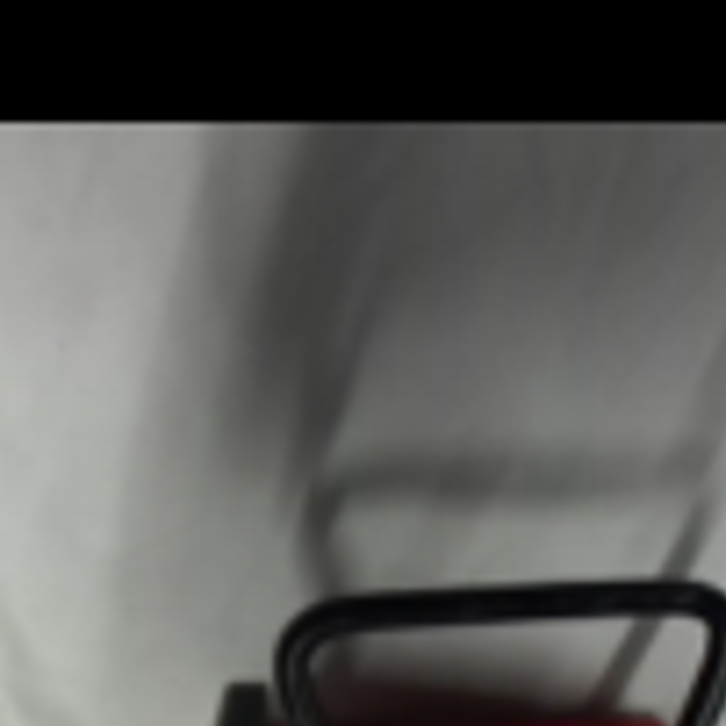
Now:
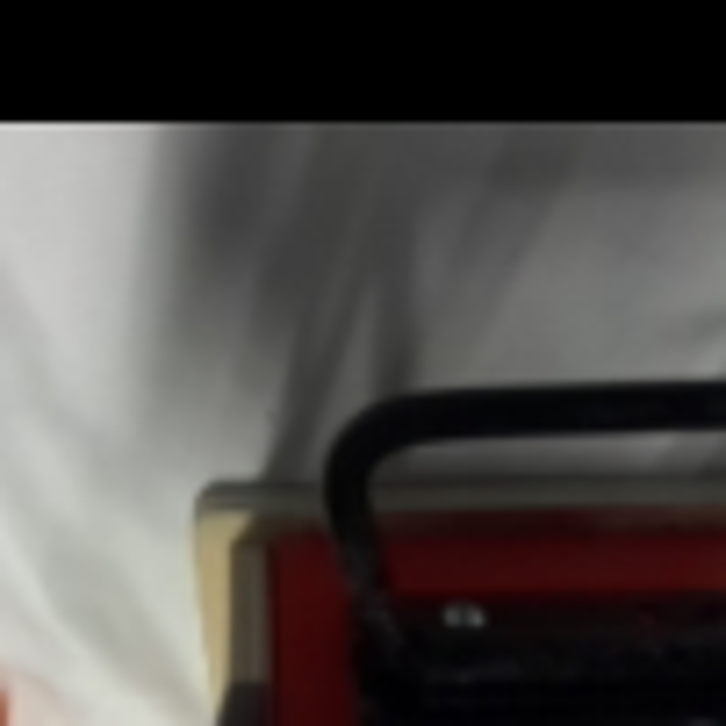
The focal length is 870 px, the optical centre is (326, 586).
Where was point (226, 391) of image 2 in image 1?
out of view
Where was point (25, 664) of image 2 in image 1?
out of view
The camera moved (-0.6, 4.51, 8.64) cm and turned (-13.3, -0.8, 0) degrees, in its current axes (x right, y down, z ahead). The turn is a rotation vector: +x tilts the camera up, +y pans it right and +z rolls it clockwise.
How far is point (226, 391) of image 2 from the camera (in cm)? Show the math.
Same point in image 1: out of view, so can't triangulate
Depth ~ 17.8 cm
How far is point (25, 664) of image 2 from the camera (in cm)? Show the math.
Same point in image 1: out of view, so can't triangulate
Depth ~ 23.4 cm
